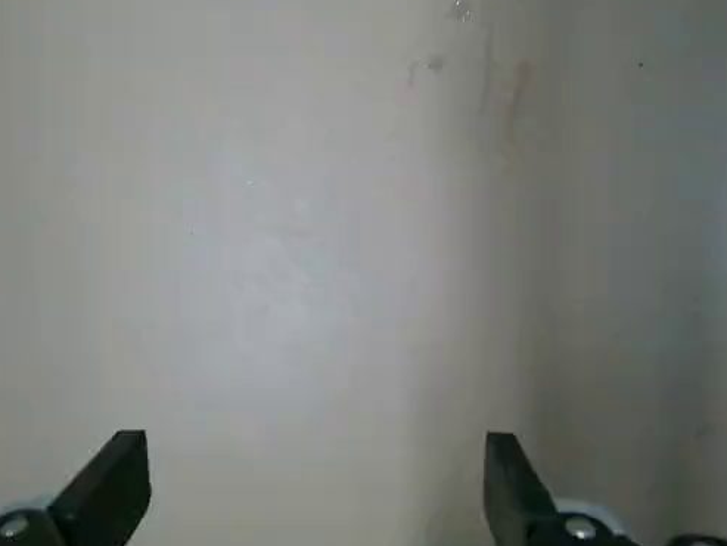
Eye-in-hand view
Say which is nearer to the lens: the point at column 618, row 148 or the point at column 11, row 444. That's the point at column 618, row 148.
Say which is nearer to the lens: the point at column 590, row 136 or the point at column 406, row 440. That's the point at column 590, row 136.
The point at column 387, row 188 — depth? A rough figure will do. Its depth is about 568 millimetres.
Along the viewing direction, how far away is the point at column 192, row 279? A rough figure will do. That's 598 millimetres.
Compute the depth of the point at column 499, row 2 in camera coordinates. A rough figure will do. I'd say 521 millimetres.
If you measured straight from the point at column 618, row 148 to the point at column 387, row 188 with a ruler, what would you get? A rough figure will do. Around 227 millimetres, point to point.
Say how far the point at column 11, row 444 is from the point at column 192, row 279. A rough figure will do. roughly 306 millimetres
